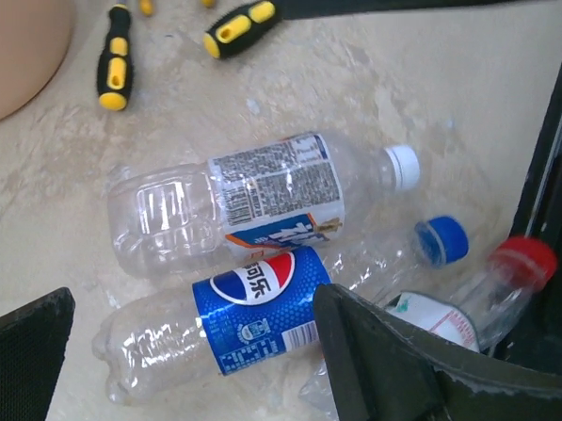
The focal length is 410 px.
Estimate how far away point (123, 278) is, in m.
0.302
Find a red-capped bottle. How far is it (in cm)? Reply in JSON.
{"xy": [518, 264], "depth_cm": 24.7}
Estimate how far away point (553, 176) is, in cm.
28.1
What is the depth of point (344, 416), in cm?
11.8
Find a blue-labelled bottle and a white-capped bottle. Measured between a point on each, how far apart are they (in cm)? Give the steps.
Blue-labelled bottle: at (235, 321), depth ≈ 22.6 cm
White-capped bottle: at (245, 199), depth ≈ 23.8 cm
Gap in the image plane ≈ 6.9 cm
Depth gap = 23.8 - 22.6 = 1.2 cm
Straight-line distance = sqrt(gap in the image plane^2 + depth gap^2) = sqrt(6.9^2 + 1.2^2) = 7.0 cm
